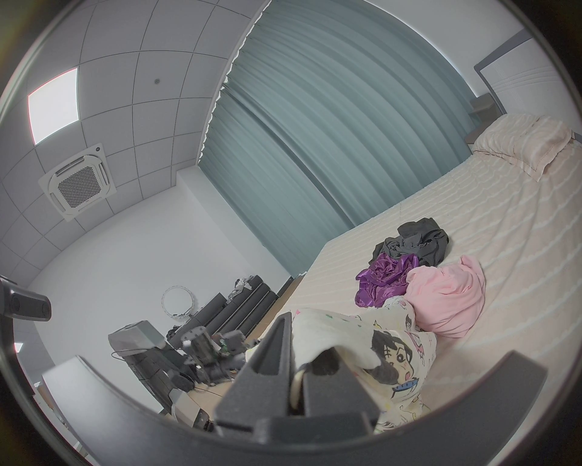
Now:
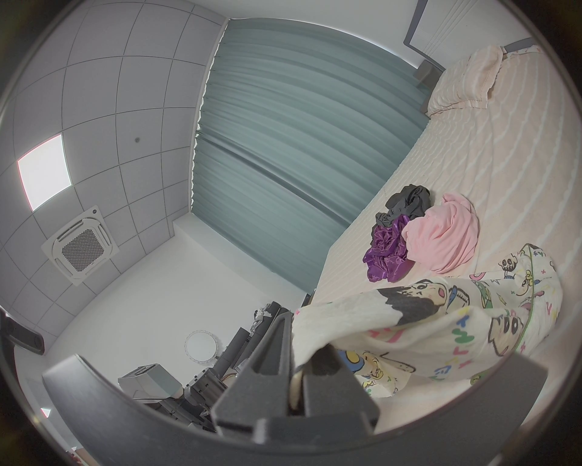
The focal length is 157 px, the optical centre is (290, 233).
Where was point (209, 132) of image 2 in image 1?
[236, 88]
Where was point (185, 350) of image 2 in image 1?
[162, 302]
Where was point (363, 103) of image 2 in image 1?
[409, 109]
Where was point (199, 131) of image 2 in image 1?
[225, 84]
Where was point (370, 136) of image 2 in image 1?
[405, 146]
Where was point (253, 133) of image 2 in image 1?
[283, 101]
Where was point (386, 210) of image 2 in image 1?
[397, 235]
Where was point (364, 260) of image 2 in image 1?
[357, 278]
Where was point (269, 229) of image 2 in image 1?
[272, 205]
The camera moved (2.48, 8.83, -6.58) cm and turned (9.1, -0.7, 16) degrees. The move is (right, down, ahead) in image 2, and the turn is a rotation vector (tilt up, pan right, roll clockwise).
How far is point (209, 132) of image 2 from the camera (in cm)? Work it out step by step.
In image 1: (236, 88)
Lens distortion: too large to triangulate
Depth by eye ~ 182.4 cm
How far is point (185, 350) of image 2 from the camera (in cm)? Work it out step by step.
In image 1: (162, 302)
Lens distortion: too large to triangulate
Depth by eye ~ 165.8 cm
